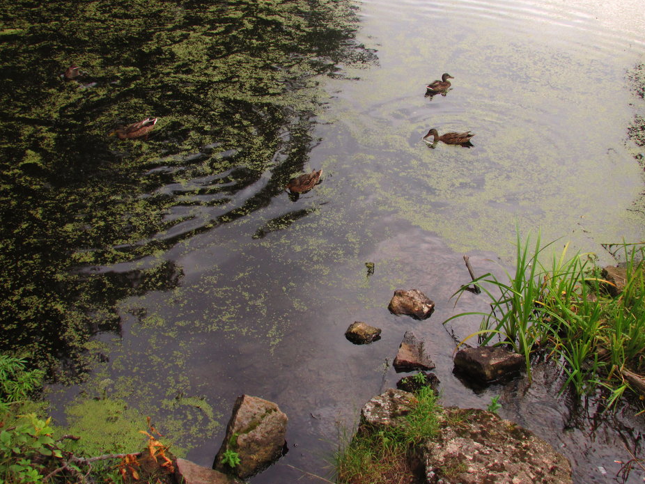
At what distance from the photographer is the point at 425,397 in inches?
96.7

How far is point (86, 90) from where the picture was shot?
5.08m

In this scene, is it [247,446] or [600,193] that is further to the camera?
[600,193]

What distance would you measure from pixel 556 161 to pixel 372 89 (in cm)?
209

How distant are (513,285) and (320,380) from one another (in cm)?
119

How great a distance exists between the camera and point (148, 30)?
624cm

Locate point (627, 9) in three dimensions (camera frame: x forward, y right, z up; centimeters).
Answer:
(757, 460, 350)

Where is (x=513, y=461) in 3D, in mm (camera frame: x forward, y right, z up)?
(2179, 805, -926)

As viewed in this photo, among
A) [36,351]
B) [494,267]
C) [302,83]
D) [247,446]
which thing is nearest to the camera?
[247,446]

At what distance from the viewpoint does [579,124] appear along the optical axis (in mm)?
5216

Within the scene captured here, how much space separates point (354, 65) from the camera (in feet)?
19.8

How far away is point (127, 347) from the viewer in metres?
2.89

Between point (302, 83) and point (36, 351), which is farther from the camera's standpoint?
point (302, 83)

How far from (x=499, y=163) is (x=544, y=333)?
2.19m

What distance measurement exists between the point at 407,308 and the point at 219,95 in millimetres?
3121

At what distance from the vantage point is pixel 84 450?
2.36 m

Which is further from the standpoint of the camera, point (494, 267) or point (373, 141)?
point (373, 141)

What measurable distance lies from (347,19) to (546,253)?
471 cm

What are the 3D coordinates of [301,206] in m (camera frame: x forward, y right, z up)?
(4.02, -0.16, 0.28)

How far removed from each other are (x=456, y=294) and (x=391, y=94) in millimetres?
3011

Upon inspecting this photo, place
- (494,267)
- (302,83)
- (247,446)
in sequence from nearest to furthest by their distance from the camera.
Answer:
1. (247,446)
2. (494,267)
3. (302,83)

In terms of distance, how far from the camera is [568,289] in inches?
116

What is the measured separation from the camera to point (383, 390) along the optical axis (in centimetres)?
272
